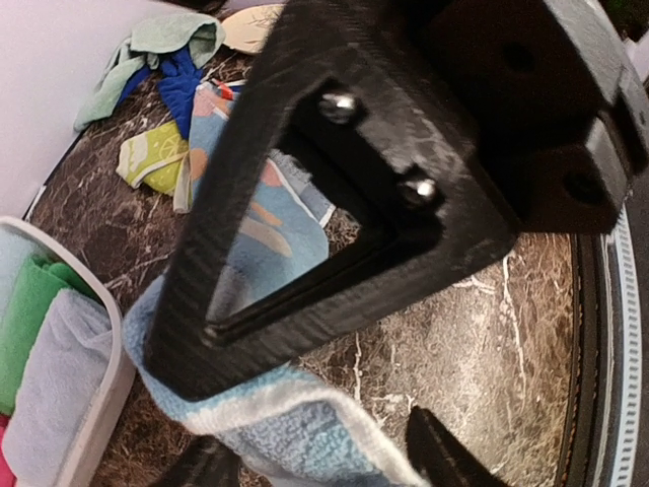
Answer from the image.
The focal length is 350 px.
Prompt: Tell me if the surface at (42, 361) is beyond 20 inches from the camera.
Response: Nope

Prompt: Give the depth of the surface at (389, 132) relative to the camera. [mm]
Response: 56 millimetres

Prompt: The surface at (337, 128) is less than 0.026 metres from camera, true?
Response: Nope

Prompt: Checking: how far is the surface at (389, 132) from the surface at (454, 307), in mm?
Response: 306 millimetres

